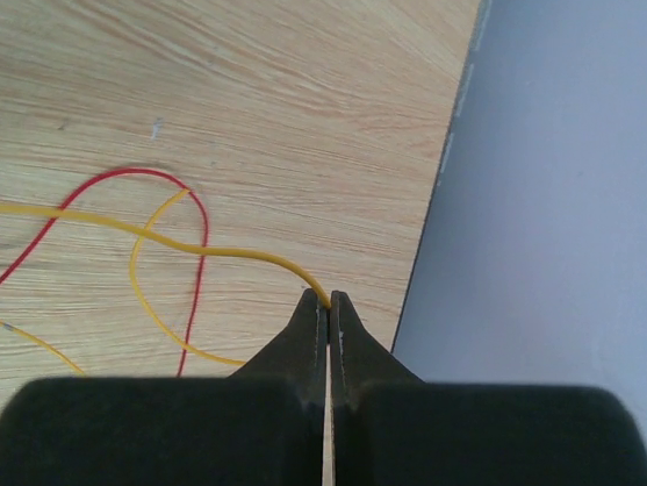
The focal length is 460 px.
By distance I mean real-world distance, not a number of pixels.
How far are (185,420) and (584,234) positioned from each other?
1.293 ft

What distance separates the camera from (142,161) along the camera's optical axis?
200 millimetres

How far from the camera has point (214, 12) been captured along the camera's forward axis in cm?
20.4

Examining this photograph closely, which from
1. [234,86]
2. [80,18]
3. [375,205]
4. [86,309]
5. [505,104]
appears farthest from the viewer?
[505,104]

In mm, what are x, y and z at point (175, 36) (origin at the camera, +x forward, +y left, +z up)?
(196, 63, 88)

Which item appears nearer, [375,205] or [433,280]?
[375,205]

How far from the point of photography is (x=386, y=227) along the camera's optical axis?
0.338 metres

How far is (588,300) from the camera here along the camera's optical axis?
1.162ft

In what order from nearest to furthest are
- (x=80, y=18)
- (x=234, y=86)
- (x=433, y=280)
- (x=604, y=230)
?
(x=80, y=18) → (x=234, y=86) → (x=604, y=230) → (x=433, y=280)

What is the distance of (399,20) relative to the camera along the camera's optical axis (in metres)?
0.289

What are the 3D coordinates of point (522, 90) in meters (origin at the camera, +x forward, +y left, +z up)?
(0.396, -0.176, 0.135)

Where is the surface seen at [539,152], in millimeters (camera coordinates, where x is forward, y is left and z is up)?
(385, -186, 78)

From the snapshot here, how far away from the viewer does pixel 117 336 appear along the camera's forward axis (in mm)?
214

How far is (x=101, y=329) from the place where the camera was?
0.208 m

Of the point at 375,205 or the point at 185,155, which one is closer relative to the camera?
the point at 185,155

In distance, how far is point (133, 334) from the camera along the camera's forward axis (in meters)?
0.219

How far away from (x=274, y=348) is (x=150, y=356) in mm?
158

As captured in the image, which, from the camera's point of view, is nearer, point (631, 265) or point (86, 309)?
point (86, 309)

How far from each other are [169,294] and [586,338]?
318 mm

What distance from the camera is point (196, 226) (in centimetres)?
22.7

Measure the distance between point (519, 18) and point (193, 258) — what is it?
1.184 feet

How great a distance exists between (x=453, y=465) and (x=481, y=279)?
16.26 inches

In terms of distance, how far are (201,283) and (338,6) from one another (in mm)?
168
